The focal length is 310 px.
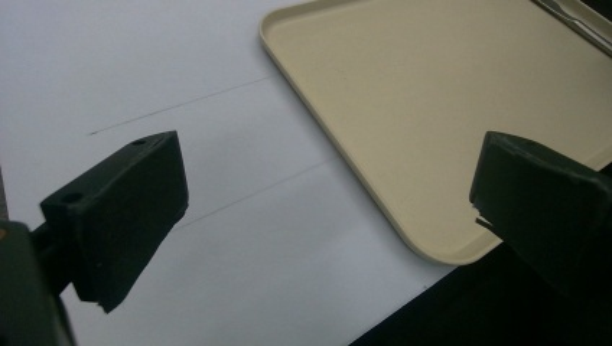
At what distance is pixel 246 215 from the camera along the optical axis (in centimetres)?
20.3

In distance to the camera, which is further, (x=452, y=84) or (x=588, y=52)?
(x=588, y=52)

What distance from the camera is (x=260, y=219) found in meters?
0.20

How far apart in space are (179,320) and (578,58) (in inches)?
17.38

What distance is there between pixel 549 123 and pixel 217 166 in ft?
0.94

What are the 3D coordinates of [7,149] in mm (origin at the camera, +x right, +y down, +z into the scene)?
(-194, -16, 203)

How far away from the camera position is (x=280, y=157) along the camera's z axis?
0.747ft

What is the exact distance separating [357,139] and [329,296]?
0.12 metres

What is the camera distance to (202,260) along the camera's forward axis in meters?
0.19

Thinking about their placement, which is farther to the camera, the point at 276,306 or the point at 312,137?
the point at 312,137

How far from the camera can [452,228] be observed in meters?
0.21

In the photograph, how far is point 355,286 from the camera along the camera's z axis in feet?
0.63

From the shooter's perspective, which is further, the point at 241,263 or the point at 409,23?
the point at 409,23

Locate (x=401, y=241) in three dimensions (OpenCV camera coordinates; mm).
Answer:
(64, 45, 208)

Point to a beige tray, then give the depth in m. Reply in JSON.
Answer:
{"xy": [433, 92], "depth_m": 0.273}

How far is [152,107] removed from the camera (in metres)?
0.23

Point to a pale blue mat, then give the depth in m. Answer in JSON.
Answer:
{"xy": [145, 71], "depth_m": 0.249}

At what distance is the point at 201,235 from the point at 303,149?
0.308 ft

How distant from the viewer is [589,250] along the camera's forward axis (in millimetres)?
62
